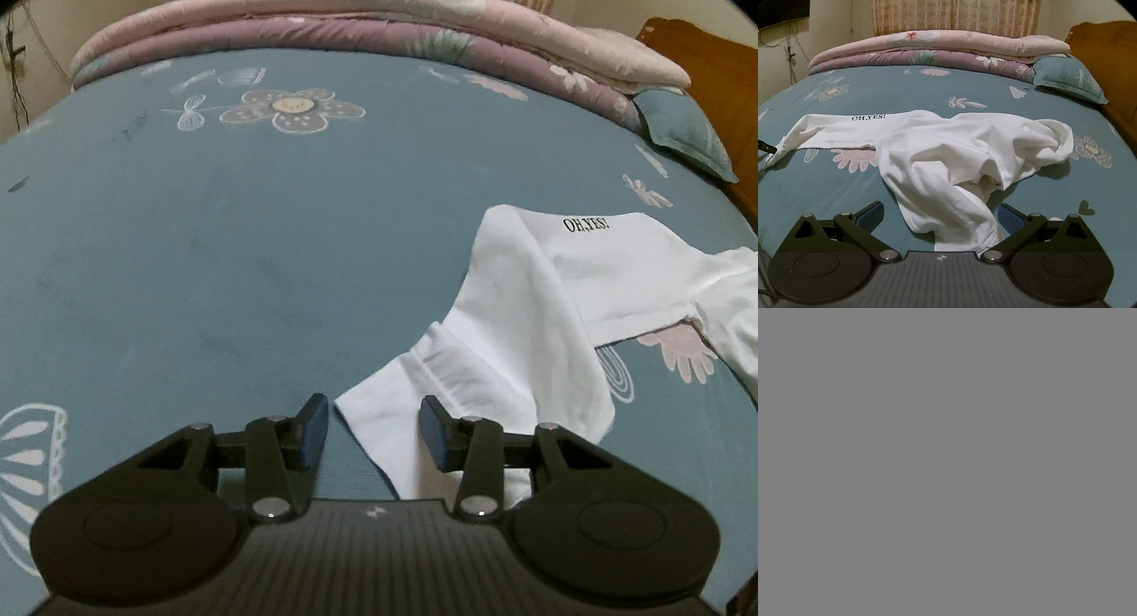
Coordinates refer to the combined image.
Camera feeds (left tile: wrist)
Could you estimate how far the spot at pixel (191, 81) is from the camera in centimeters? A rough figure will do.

44cm.

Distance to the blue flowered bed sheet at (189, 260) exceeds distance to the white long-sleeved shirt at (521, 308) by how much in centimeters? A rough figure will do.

3cm.

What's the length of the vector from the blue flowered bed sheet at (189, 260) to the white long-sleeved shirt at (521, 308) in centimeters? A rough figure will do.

19cm.

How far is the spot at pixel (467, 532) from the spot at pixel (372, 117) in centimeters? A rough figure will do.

41cm.

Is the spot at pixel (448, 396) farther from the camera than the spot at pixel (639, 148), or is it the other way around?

The spot at pixel (639, 148).

